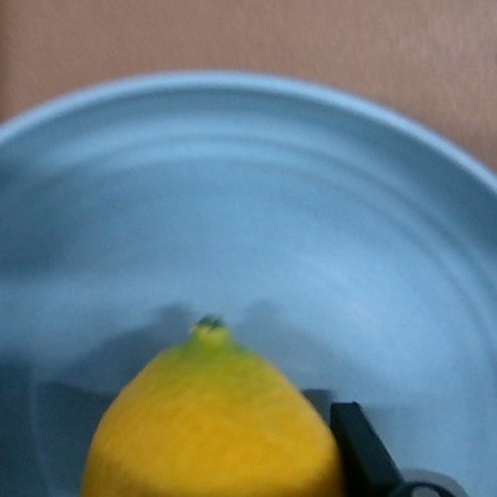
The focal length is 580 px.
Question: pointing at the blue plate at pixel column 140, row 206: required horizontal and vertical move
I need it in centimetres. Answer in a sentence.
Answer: The move is 0.5 centimetres left and 6.0 centimetres up.

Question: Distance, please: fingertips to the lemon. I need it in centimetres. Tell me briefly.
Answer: Estimated at 5.6 centimetres.

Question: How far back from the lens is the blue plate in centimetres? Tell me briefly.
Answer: Roughly 14.8 centimetres.

